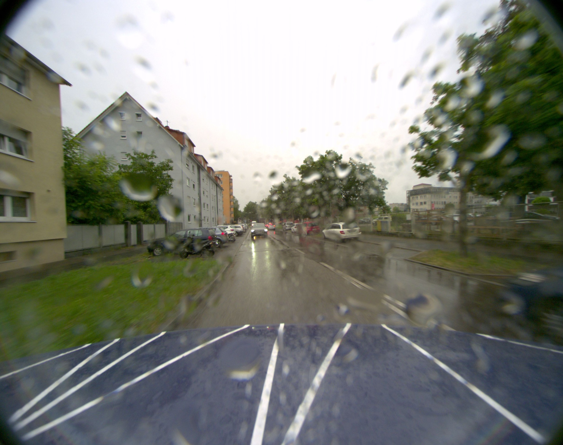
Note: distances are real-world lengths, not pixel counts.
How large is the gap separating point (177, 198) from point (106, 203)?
15.9 m

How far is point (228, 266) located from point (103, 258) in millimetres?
8276

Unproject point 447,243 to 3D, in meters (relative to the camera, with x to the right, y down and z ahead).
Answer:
(9.54, 1.07, 11.41)

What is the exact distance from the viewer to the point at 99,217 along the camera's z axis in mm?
11803

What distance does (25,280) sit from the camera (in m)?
6.67

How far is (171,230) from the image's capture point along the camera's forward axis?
75.0 ft

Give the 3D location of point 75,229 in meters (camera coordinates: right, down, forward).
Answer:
(-11.39, 0.26, 10.85)

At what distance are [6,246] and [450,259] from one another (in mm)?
16771

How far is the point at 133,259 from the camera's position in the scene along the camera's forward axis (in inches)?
395

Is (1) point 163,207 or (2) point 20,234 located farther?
(1) point 163,207

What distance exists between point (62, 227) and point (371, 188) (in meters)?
28.8

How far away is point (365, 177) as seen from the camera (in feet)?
91.2

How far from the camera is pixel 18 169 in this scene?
8.05 metres

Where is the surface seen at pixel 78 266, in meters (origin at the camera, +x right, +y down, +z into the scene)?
(-8.99, 1.84, 8.71)

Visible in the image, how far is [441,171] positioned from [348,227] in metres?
7.64

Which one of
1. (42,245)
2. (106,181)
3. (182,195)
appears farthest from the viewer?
(182,195)

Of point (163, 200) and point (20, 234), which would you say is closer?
point (20, 234)

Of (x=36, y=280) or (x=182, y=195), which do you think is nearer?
(x=36, y=280)

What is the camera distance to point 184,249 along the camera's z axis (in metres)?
9.30

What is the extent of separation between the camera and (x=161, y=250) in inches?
422

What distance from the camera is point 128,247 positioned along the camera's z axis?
14.9m

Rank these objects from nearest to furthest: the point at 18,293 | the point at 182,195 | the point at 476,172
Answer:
the point at 18,293 < the point at 476,172 < the point at 182,195

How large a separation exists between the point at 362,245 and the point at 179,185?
80.5ft
